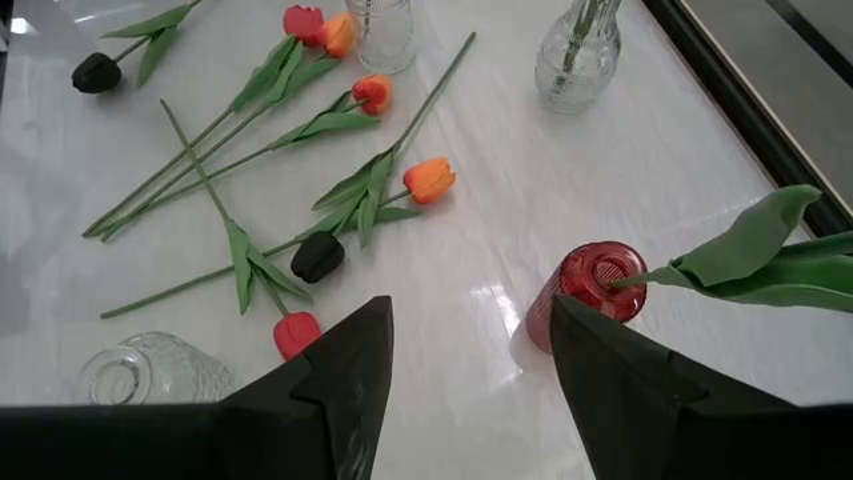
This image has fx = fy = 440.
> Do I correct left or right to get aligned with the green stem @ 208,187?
left
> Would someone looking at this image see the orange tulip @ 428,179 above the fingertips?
Yes.
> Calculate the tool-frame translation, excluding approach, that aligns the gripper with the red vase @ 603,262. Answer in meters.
The alignment correction needed for the red vase @ 603,262 in the gripper's own frame is 0.084 m to the right and 0.040 m down.
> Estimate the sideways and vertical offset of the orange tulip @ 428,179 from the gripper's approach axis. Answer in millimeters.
You'd move 16 mm to the left and 25 mm down.
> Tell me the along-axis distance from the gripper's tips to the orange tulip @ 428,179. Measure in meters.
Around 0.273 m to go.
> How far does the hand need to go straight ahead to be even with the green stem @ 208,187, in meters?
Approximately 0.304 m.
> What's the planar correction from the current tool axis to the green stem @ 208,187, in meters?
In the gripper frame, pointing the fingers straight at the green stem @ 208,187 calls for a shift of 0.224 m to the left and 0.039 m down.
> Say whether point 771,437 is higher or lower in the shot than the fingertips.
In the shot, point 771,437 appears lower than the fingertips.
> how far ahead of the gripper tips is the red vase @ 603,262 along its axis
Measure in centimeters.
The red vase @ 603,262: 12.7 cm.
